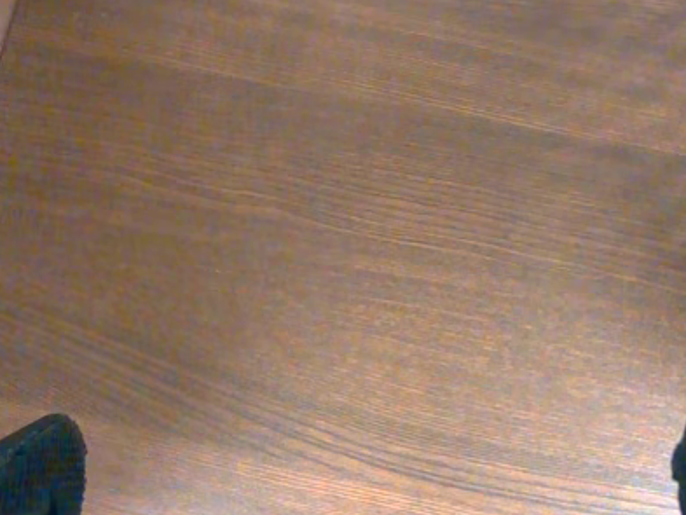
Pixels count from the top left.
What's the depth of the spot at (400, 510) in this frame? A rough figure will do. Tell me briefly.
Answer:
395 mm from the camera.
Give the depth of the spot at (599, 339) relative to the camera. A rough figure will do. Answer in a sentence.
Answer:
I'd estimate 390 mm.
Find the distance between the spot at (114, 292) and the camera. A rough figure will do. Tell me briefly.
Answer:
Roughly 449 mm.
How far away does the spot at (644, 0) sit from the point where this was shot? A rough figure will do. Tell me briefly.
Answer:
420 mm, roughly.
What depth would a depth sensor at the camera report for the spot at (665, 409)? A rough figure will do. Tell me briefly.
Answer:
377 mm or so.
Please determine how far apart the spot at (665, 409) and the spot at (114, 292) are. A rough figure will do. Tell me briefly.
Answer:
Roughly 413 mm.
